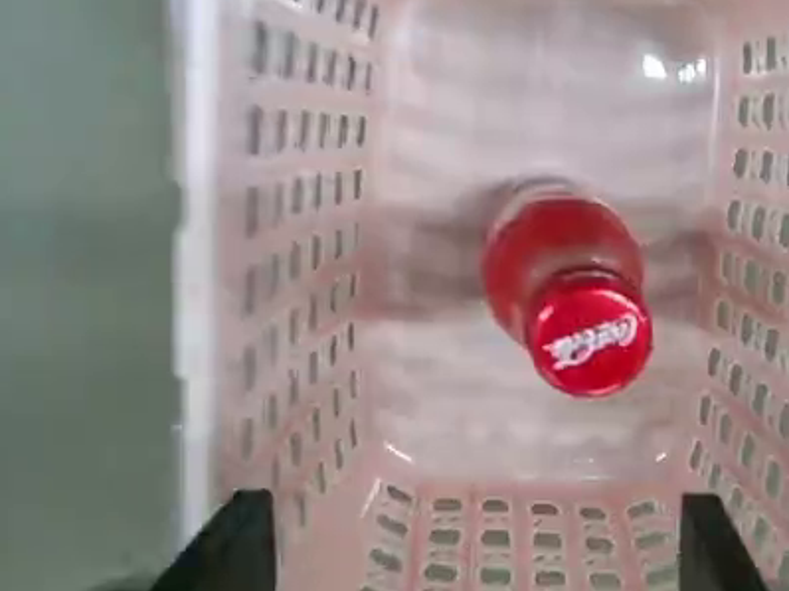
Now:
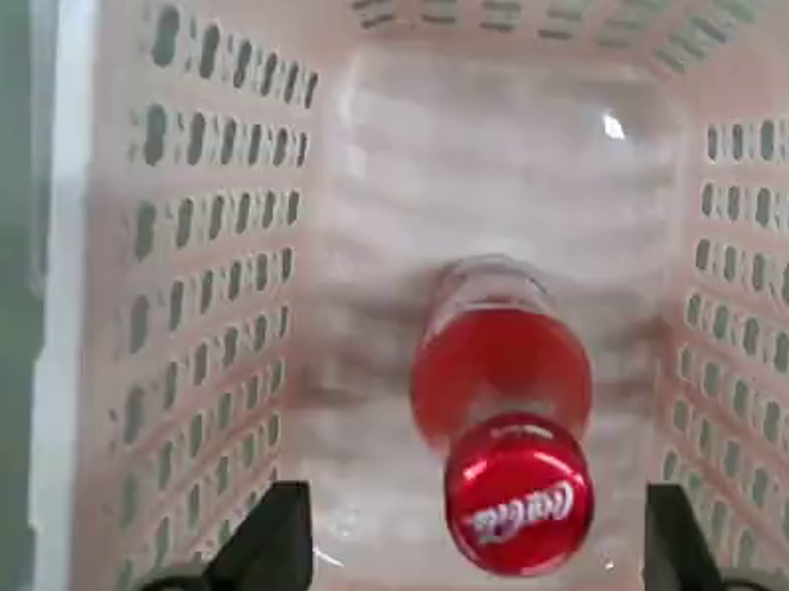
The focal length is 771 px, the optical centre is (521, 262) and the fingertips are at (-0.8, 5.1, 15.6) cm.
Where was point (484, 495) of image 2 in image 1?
[560, 327]
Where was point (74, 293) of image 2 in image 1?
[208, 177]
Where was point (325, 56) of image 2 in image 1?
out of view
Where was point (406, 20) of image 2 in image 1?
out of view
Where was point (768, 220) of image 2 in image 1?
out of view
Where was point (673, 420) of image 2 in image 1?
[716, 320]
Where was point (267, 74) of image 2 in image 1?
[340, 3]
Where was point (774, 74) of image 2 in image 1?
out of view
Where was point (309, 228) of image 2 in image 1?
[375, 152]
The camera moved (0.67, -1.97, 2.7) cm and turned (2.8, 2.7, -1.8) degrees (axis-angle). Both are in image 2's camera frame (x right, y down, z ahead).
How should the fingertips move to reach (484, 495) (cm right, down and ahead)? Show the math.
Match in image 1: (560, 327)
Lens distortion: small
Corrected for the turn = (560, 327) rotated by (-2.8, -2.7, 1.8) degrees = (521, 366)
Disparity in y = 366 - 495 = -129 px
Pixels from centre = 366 - 262 = 104 px
Depth = (focal length * move down - pixels from centre * move ahead) / disparity = (771 * (-1.97) - 104 * 2.7) / (-129) = (-1518.87 - 280.8) / (-129) = -1799.67 / (-129) = 14.0 cm
Right of the camera = (x - centre x) * depth / focal length = (484 - 521) * 14.0 / 771 = -0.7 cm
Down from the camera = (y - centre y) * depth / focal length = (495 - 262) * 14.0 / 771 = 4.2 cm
Offset = (right, down, depth) - fingertips = (-0.7, 4.2, 14.0) - (-0.8, 5.1, 15.6) = (0.1, -0.9, -1.6) cm
Would closing now pinch that exact spot? yes
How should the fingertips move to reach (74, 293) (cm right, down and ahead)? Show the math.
Match in image 1: (208, 177)
Lens distortion: small
Corrected for the turn = (208, 177) rotated by (-2.8, -2.7, 1.8) degrees = (169, 203)
Disparity in x = 169 - 74 = 95 px
Pixels from centre = 169 - 521 = -352 px
Depth = (focal length * move right - pixels from centre * move ahead) / disparity = (771 * 0.67 - (-352) * 2.7) / 95 = (516.57 - (-950.4)) / 95 = 1466.97 / 95 = 15.4 cm
Right of the camera = (x - centre x) * depth / focal length = (74 - 521) * 15.4 / 771 = -8.9 cm
Down from the camera = (y - centre y) * depth / focal length = (293 - 262) * 15.4 / 771 = 0.6 cm
Offset = (right, down, depth) - fingertips = (-8.9, 0.6, 15.4) - (-0.8, 5.1, 15.6) = (-8.1, -4.5, -0.2) cm
Would closing now pinch that exact spot? no
